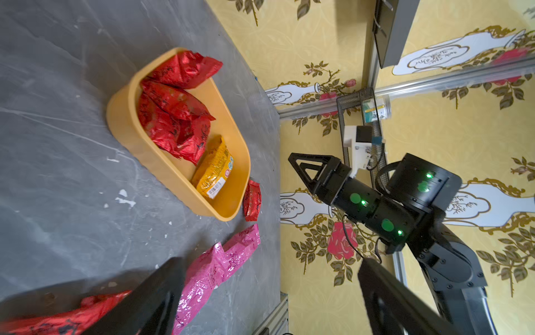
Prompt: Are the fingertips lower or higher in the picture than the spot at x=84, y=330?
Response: Higher.

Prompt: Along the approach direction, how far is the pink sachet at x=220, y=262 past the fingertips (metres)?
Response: 0.157

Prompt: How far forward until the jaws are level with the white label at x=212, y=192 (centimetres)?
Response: 22.7

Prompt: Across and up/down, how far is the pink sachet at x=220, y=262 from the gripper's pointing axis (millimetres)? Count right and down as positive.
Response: [-85, 206]

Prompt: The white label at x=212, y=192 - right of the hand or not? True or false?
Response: False.

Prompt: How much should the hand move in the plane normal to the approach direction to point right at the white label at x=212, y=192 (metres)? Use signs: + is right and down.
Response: [-0.104, 0.117]

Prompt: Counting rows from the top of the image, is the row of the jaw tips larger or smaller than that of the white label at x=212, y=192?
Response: Larger.

